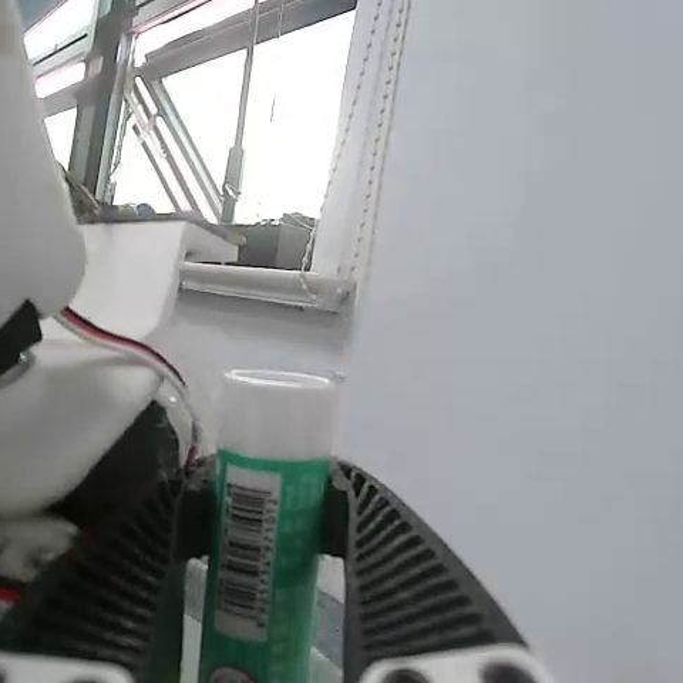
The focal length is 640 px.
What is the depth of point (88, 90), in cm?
167.5
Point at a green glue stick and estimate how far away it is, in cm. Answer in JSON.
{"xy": [275, 433], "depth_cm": 11.1}
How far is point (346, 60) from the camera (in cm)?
66.4
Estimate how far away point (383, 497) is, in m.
0.11
